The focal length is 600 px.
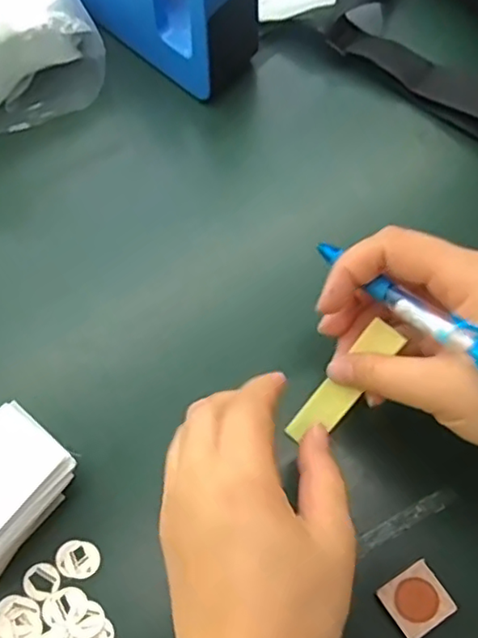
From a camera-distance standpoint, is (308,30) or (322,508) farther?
(308,30)

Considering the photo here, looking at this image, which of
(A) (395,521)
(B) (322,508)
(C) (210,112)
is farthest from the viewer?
(C) (210,112)

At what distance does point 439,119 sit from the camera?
404 millimetres

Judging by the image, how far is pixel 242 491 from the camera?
21.4cm

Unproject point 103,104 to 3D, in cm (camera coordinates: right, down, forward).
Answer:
(-8.7, -13.3, 41.3)

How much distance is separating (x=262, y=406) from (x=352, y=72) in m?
0.263

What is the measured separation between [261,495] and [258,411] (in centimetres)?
4.0

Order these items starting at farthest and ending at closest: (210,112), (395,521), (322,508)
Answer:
1. (210,112)
2. (395,521)
3. (322,508)

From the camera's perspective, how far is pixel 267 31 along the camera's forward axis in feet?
1.399

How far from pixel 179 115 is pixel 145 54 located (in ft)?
0.134

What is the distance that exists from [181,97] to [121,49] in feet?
0.169

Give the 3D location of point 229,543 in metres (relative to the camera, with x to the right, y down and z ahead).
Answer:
(-0.003, 0.082, 0.207)

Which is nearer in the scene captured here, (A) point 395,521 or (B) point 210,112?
(A) point 395,521

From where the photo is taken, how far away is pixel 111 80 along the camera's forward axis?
41.8 centimetres

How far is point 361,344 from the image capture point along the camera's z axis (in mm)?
298

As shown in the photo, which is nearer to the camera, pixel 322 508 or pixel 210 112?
pixel 322 508

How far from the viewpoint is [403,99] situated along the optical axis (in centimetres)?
41.1

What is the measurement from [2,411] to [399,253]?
197 mm

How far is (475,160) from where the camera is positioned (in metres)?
0.400

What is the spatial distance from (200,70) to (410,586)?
0.318m

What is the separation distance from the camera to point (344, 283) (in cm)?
27.9

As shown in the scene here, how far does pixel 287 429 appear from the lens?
0.317m

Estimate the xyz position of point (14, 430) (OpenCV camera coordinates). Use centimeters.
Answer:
(-10.6, 5.4, 27.9)
